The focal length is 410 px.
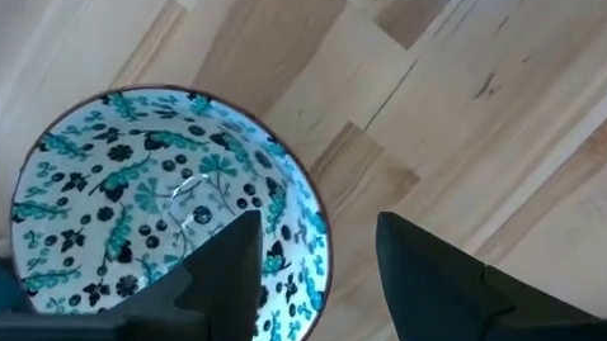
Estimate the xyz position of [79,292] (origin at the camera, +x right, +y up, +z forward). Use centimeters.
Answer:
(-9.2, -5.0, 16.6)

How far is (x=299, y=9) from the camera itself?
183 millimetres

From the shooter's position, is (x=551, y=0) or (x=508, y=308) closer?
(x=508, y=308)

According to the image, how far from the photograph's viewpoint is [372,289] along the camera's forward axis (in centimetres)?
20.4

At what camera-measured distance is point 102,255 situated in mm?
176

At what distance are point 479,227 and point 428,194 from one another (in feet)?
0.096

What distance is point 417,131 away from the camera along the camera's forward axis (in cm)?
19.1

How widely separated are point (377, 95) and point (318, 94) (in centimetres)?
2.7

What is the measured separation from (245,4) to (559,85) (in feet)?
0.479

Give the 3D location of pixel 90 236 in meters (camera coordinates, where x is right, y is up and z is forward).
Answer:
(-0.090, -0.028, 0.171)

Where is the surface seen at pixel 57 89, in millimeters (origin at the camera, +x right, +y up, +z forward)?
(-117, 39, 189)

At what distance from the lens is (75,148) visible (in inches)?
5.70

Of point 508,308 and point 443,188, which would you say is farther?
point 443,188

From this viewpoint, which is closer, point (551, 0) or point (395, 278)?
point (395, 278)

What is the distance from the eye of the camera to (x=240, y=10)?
0.183 m

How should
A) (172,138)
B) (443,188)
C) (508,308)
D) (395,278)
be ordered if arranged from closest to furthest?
(508,308)
(395,278)
(172,138)
(443,188)

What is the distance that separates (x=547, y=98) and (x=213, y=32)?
0.507 ft

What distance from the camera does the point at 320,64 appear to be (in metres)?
0.187

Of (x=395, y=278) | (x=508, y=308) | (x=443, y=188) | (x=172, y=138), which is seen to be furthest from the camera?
(x=443, y=188)

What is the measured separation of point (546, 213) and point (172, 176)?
0.576 ft

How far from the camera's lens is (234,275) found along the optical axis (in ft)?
0.232

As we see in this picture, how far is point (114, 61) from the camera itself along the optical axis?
0.187 meters
